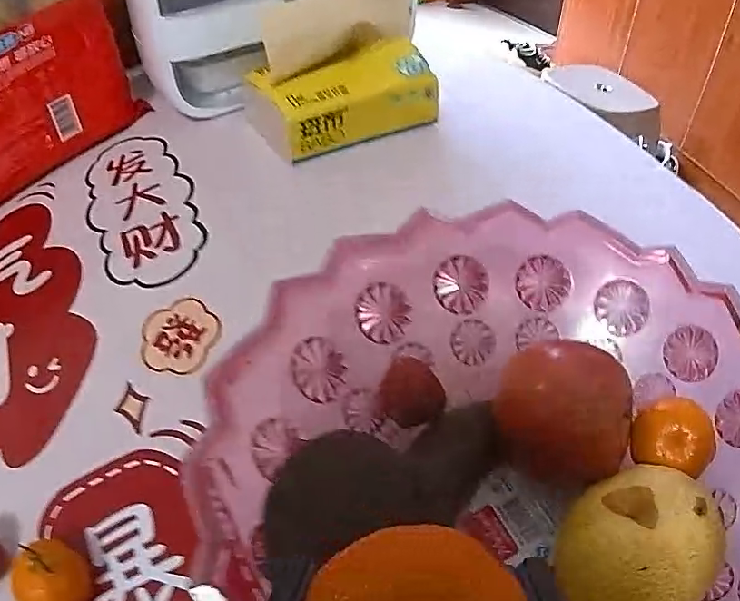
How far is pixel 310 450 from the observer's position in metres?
0.175

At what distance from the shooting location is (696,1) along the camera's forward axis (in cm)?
137.0

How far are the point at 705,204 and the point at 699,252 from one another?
7.2 cm

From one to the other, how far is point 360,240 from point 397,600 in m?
0.196

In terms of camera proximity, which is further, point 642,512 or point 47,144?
point 47,144

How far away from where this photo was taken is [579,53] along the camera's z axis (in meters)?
1.916

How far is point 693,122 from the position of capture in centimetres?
159.2

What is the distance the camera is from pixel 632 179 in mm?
425

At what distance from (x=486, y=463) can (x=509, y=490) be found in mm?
22

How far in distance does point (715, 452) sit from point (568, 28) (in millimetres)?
2122

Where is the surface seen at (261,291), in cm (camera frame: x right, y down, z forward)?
(-6.6, -0.7, 33.7)

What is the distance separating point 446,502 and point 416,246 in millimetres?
122

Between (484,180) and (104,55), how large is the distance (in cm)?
35.7

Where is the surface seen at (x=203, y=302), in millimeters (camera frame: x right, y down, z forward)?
(-101, -2, 333)

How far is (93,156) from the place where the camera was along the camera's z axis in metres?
0.469

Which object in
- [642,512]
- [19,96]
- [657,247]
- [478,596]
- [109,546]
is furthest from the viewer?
[19,96]

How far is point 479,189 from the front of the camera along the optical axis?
0.404 metres

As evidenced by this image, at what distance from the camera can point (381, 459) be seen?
0.177 metres

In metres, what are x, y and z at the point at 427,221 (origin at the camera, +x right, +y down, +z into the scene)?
(0.027, -0.039, 0.269)

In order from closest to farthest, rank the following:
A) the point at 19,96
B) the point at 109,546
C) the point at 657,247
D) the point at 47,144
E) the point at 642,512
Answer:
the point at 642,512, the point at 109,546, the point at 657,247, the point at 19,96, the point at 47,144

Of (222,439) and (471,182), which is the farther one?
(471,182)

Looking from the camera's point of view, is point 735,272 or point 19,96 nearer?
point 735,272

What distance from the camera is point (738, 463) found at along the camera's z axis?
0.213 meters
